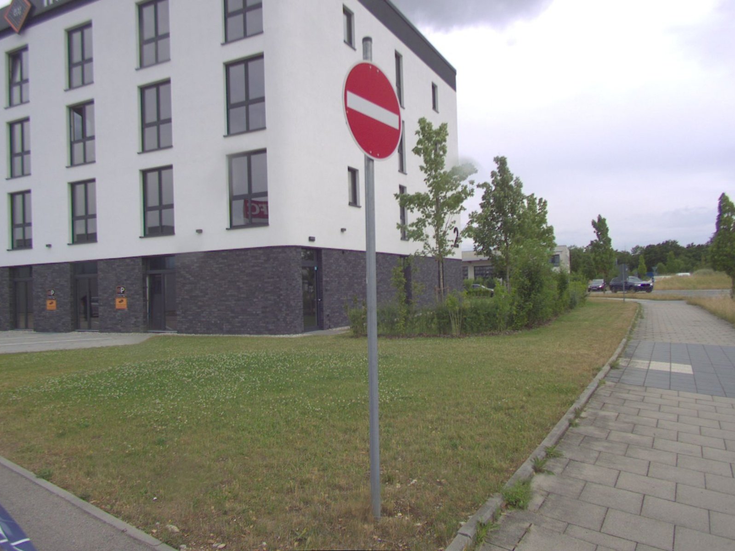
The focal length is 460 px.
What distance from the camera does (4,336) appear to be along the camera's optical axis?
18544mm

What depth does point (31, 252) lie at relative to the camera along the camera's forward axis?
19.5 metres

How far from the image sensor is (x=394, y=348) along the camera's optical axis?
10.1m

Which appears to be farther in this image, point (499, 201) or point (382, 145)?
point (499, 201)

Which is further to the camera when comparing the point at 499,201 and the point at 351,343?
the point at 499,201

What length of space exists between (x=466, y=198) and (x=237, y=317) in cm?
841

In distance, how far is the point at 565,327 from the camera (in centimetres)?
1418

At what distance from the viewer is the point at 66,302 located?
18633 mm

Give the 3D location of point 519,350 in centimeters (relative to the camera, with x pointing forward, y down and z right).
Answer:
(925, 144, 302)

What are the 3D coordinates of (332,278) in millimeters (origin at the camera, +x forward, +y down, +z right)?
(16814, 95, -1277)

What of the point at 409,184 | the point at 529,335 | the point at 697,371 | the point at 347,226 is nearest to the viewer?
the point at 697,371

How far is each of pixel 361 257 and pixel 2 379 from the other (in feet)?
40.8

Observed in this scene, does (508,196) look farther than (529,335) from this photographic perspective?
Yes

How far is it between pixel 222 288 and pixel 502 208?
1152 cm

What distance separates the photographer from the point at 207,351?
37.7 feet

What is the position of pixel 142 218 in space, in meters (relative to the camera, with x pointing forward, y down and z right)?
(17.28, -2.12, -8.69)

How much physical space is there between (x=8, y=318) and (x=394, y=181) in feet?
61.1

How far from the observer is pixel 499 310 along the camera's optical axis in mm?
12806

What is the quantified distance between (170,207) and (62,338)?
6410mm

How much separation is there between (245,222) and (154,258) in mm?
4112

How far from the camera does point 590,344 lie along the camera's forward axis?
33.3ft

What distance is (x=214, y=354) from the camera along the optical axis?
10.8m

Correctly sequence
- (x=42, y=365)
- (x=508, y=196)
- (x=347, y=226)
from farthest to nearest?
(x=508, y=196), (x=347, y=226), (x=42, y=365)
